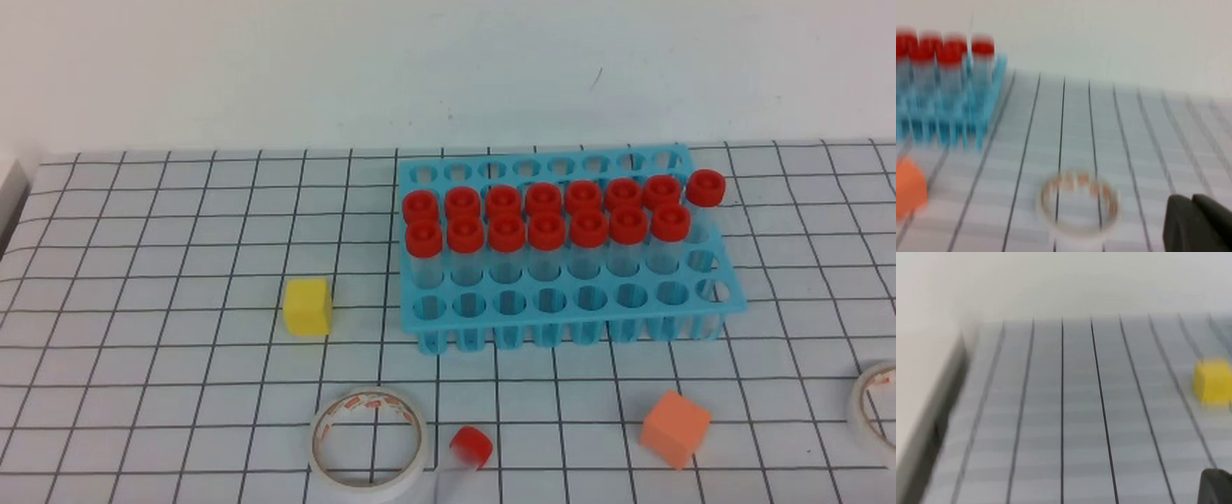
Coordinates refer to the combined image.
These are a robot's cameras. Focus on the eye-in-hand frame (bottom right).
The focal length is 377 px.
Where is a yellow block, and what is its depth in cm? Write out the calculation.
Location: (1213, 378)
Edges: (1214, 359), (1214, 407)
Size in the image = 407 - 359 = 48 px
Physical size ≈ 6.1 cm
Distance = focal length · physical size / size in the image = 377 · 6.1 / 48 = 47.9 cm
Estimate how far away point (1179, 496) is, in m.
0.360
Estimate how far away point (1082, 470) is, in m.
0.392
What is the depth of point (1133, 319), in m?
0.710
